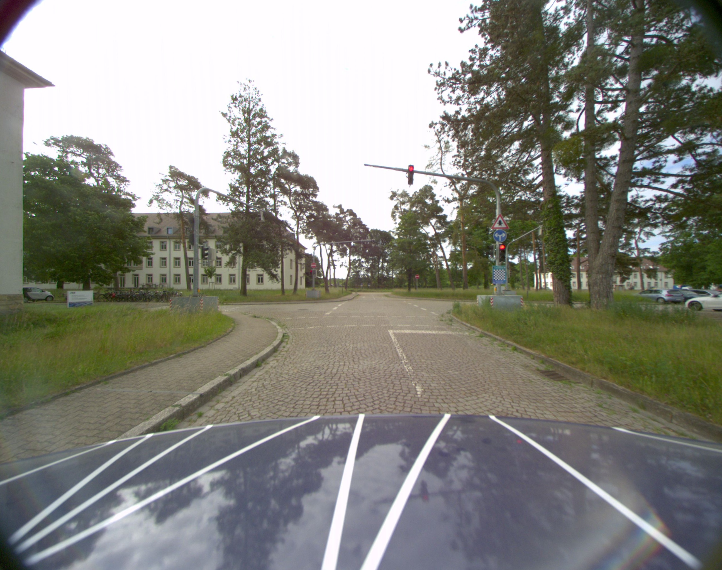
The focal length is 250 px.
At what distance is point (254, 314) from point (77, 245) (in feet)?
74.3

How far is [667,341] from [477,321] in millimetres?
4711

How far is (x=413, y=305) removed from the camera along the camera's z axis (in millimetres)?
21890

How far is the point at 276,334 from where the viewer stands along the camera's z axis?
8819mm

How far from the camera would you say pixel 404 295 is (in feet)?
134

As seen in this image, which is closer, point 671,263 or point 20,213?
point 20,213

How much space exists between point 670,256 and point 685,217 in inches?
3865

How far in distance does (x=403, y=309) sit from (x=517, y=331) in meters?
10.6

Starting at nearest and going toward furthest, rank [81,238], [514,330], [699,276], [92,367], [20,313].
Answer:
[92,367], [514,330], [20,313], [81,238], [699,276]

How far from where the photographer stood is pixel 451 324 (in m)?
11.4

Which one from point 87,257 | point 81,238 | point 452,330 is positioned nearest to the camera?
point 452,330

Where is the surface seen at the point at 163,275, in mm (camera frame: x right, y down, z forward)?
(-42503, -2679, 54292)

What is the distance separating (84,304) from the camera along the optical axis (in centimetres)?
1538

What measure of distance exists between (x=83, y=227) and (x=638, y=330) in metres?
39.4

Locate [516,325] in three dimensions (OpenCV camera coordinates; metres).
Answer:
(4.85, 1.18, 7.99)

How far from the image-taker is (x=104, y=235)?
22.4m

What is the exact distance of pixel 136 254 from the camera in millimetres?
25988

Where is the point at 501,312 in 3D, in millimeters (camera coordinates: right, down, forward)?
(5630, 1014, 10270)

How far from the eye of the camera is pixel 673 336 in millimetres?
6109

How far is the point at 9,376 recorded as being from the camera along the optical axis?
344cm

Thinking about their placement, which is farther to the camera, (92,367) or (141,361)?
(141,361)

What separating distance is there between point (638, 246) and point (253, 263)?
3662 inches
